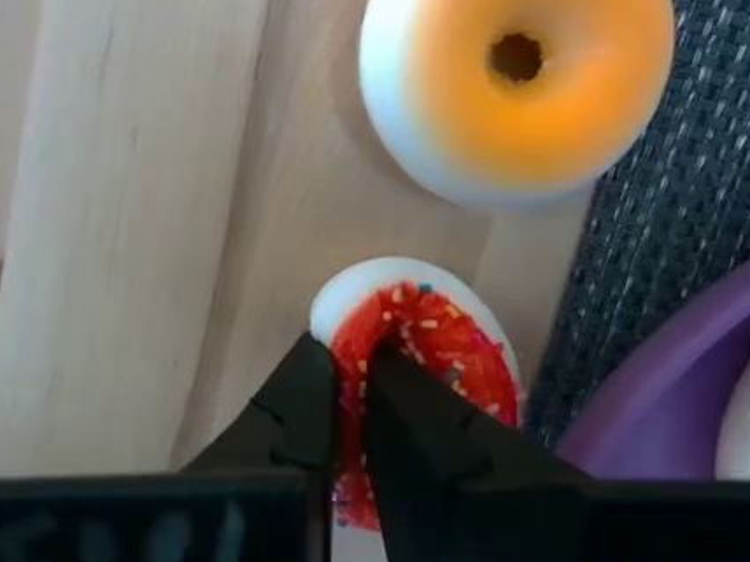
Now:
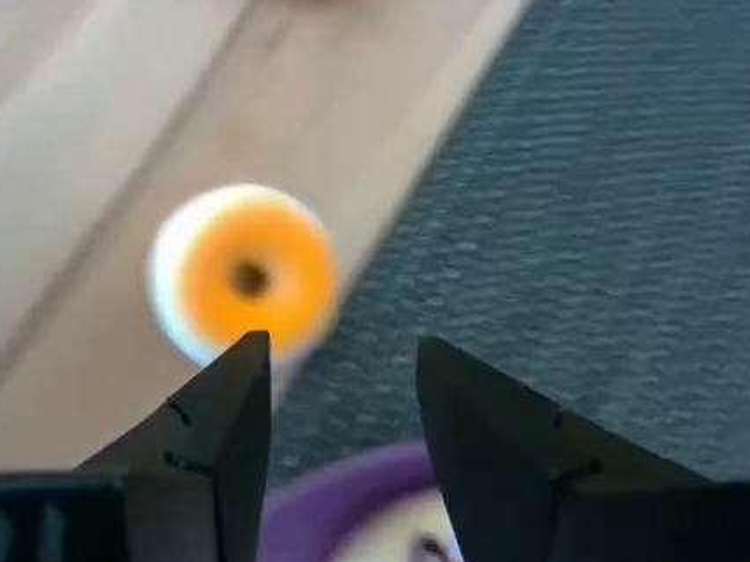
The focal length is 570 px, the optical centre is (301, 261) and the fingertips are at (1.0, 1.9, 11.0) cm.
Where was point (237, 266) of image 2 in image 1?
[496, 41]
